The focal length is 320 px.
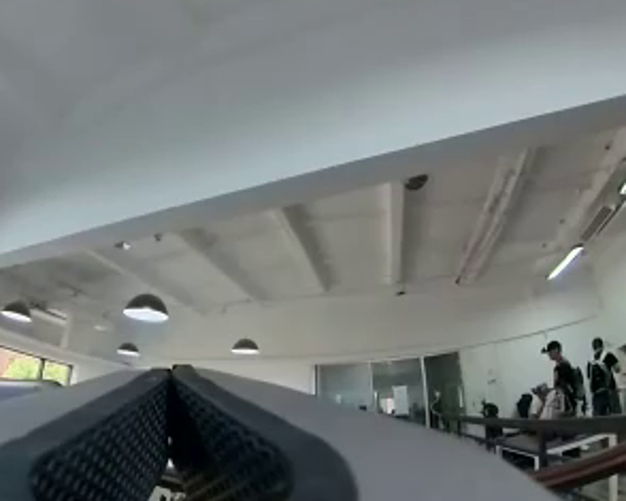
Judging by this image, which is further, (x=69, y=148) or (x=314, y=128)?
(x=69, y=148)

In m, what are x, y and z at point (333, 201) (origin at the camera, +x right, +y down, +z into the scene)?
(0.263, -0.602, 4.186)

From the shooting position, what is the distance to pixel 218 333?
648.7cm

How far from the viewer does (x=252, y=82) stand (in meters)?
1.724

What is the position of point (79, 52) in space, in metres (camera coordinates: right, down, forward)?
(-1.763, -1.643, 1.829)

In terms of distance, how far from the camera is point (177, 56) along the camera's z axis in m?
2.065

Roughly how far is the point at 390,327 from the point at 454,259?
65.22 inches

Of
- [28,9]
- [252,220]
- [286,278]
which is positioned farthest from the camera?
[286,278]

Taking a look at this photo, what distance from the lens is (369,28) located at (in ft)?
5.535

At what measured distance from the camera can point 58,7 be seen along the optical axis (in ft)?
4.759

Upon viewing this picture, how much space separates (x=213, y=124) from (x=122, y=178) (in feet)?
2.149

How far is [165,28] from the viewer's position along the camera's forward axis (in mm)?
1912

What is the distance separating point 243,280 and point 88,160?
400.6 centimetres

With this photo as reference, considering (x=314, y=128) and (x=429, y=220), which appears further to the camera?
(x=429, y=220)

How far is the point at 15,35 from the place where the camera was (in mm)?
1458

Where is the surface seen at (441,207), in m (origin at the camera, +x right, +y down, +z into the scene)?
(1.665, -0.507, 4.373)

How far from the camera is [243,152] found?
149.8 centimetres

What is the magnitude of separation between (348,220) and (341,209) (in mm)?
296

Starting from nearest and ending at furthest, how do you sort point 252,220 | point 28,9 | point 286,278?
point 28,9, point 252,220, point 286,278

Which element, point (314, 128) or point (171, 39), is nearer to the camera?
point (314, 128)

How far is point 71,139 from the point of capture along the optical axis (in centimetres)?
202.0

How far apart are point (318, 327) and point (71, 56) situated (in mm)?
5918

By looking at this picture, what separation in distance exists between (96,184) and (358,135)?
1.577 metres
